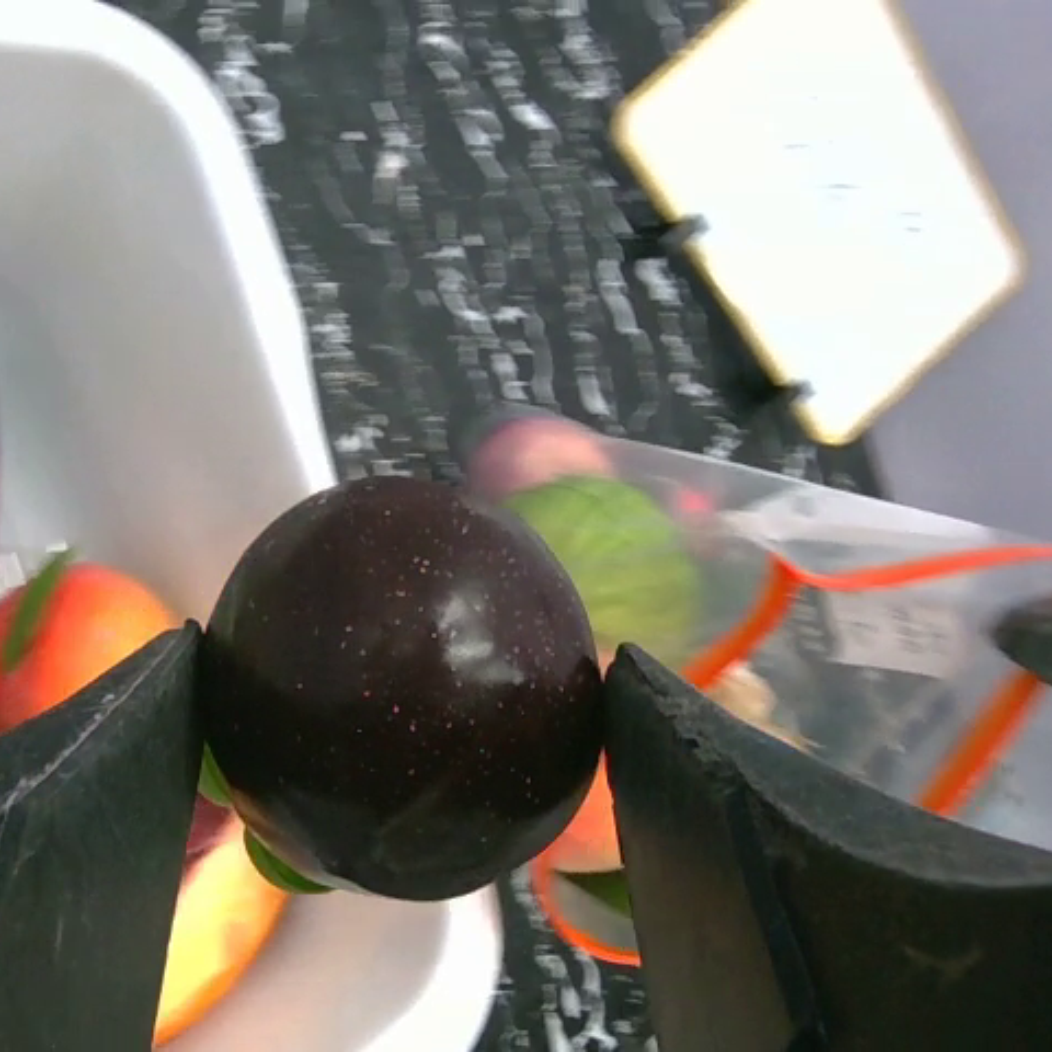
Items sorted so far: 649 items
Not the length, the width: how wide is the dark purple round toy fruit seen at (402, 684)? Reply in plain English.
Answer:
Looks like 0.056m.
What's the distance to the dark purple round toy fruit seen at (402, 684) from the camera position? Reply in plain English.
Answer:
Roughly 0.119m.
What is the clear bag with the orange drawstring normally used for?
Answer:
Holding and carrying items
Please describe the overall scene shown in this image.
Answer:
Two dark gripper fingers hold a shiny, dark, round fruit-like object in the foreground. Behind it are a white container with colorful fruit-like items and a transparent bag with an orange cord holding more of them. The surface beneath is black with streaky white markings, and a bright white panel with a yellowish edge appears at the upper right.
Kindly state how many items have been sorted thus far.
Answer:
649 items
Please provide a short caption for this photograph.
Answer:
Gripper holding a dark round fruit
